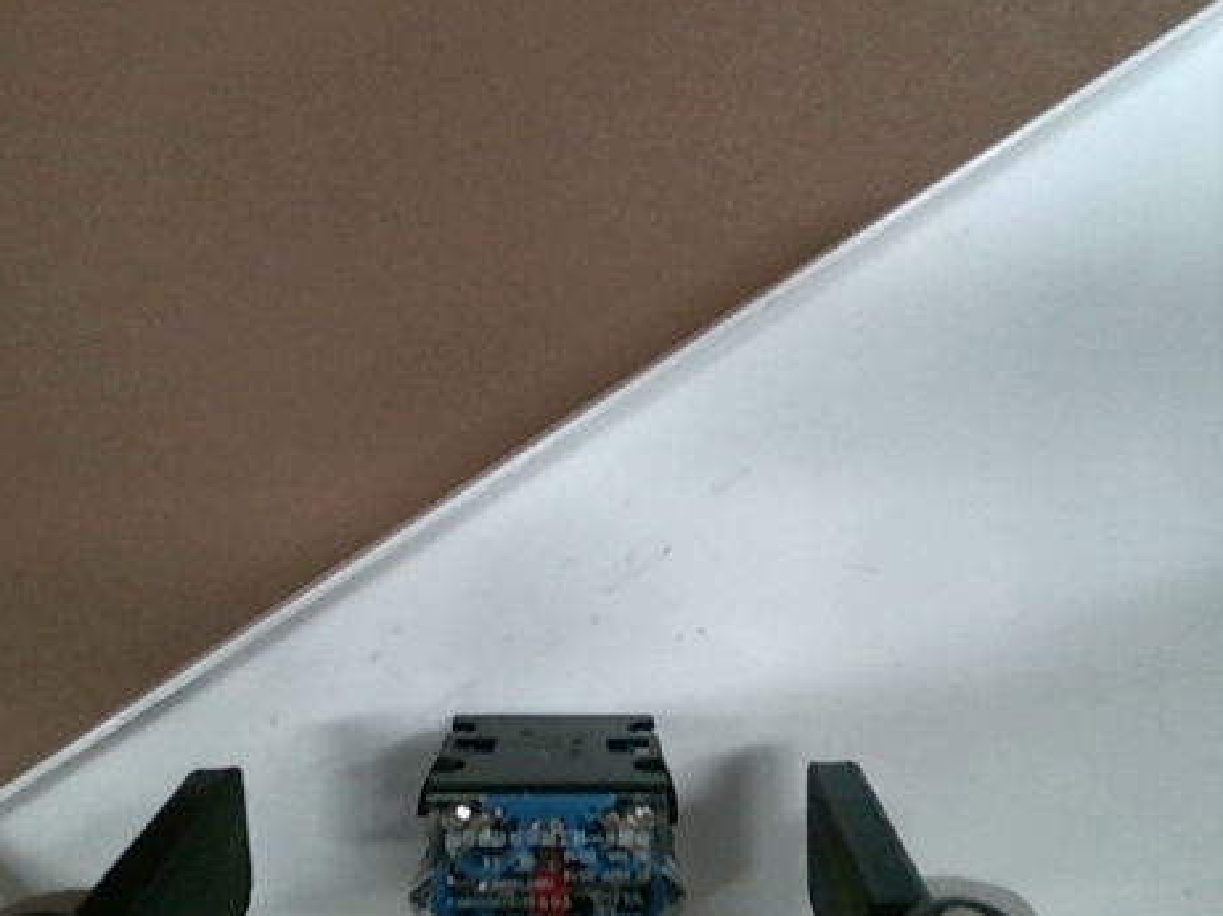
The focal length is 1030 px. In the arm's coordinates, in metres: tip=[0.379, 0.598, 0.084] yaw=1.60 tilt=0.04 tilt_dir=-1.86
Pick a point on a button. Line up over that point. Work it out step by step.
Button: at (541, 864)
Spot straight below the gripper: (526, 790)
Error right in the image ~ 0.004 m
Error up in the image ~ -0.001 m
Image right, in the arm's axes = (cos(yaw), sin(yaw)) = (cos(1.60), sin(1.60)) = (-0.029, 1.000)
Image up, in the arm's axes = (-sin(yaw), cos(yaw)) = (-1.000, -0.029)
Move = error right * image right + error up * image up = 0.004 * (-0.029, 1.000) + (-0.001) * (-1.000, -0.029) = (0.001, 0.004) m
Goal = tip + move = (0.379, 0.598) + (0.001, 0.004) = (0.380, 0.602) m
Distance to move = sqrt(0.001**2 + 0.004**2) = 0.004 m
Lined up to begin with (within 0.02 m)? 0.004 < 0.02, so yes
